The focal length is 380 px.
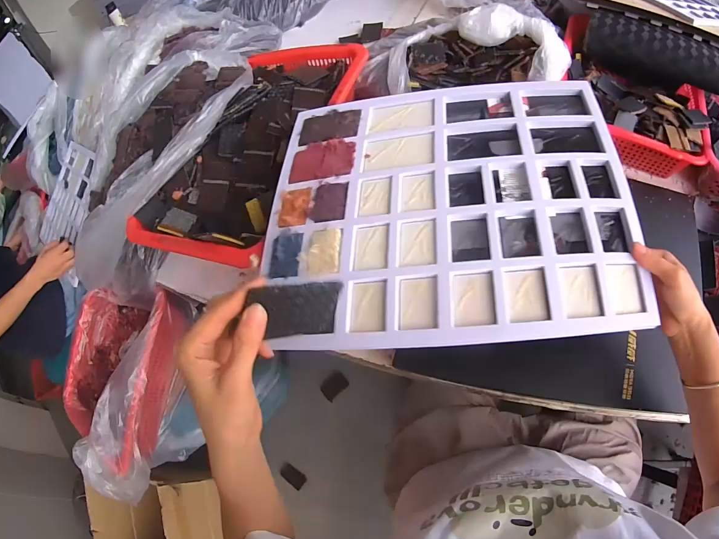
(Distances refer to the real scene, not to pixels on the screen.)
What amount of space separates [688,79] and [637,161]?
0.698 ft

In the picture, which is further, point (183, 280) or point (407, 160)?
point (183, 280)

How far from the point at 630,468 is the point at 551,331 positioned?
15.33 inches

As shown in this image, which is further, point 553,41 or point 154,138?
point 154,138

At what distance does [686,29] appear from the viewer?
0.406 meters

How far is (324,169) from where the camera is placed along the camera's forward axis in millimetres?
456

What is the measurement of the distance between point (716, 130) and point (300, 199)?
0.685 metres

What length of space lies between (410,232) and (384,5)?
0.882 meters

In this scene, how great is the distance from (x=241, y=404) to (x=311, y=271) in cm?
18.7

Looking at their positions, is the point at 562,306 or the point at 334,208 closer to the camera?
the point at 562,306

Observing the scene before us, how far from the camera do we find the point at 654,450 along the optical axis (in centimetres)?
83.4

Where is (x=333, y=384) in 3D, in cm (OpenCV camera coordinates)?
(-9.8, 38.9, 124.7)

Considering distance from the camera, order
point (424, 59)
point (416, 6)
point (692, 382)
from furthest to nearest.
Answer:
point (416, 6), point (424, 59), point (692, 382)

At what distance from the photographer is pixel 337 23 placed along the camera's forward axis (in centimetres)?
89.8

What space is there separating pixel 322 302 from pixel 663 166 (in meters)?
0.582

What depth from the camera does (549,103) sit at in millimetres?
414

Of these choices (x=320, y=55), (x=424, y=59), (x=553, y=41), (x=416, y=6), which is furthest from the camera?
(x=416, y=6)

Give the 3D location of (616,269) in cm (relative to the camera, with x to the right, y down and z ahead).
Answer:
(24.5, 0.3, 30.1)

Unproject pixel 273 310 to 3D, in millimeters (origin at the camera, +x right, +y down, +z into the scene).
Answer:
(-64, 30, 271)

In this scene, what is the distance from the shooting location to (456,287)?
343mm

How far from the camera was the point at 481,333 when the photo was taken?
1.039 feet

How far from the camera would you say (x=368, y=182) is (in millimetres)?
429

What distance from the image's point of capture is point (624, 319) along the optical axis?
283 mm
